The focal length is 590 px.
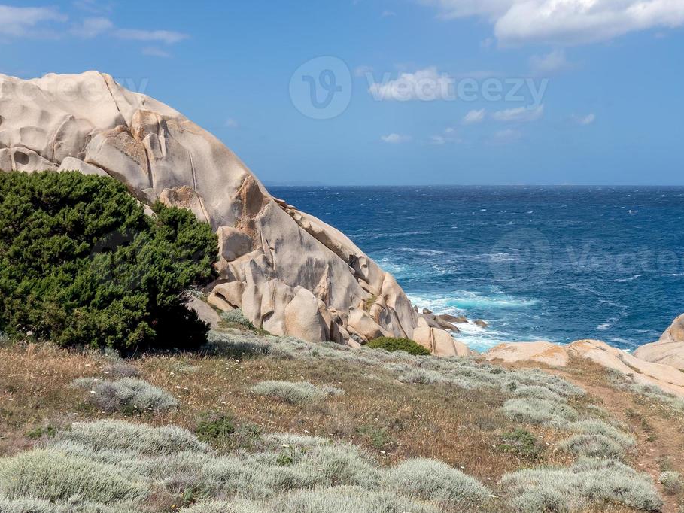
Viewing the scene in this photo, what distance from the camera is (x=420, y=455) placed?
11.0 m

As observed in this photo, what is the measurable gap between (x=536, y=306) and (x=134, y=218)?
155 ft

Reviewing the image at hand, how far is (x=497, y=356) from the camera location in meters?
31.8

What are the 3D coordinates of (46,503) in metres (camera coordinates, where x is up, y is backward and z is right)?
(-2.44, -5.85, -2.90)

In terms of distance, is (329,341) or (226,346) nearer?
(226,346)

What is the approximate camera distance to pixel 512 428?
1426 centimetres

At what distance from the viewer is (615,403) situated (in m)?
21.4

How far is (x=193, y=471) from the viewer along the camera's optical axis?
7.67m

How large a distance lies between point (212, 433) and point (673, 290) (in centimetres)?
6618

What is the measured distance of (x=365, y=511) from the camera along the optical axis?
693 cm

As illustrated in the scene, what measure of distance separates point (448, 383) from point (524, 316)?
3687cm

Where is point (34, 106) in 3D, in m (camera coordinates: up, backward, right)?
(8.97, -37.06, -18.45)

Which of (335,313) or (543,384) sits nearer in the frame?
(543,384)

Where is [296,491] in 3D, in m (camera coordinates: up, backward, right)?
(-3.02, -7.44, -0.57)

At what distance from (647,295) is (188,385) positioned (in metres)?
60.8

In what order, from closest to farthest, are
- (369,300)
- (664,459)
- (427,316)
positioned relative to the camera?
(664,459), (369,300), (427,316)

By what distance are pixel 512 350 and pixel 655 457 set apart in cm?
1782

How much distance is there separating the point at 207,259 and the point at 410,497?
13.8m

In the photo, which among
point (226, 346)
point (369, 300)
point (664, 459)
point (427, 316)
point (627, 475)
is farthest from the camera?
point (427, 316)

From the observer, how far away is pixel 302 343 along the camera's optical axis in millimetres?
26175

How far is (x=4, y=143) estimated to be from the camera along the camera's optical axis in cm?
3617

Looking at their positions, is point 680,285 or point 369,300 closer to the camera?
point 369,300

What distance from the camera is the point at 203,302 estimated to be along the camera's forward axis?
101 feet
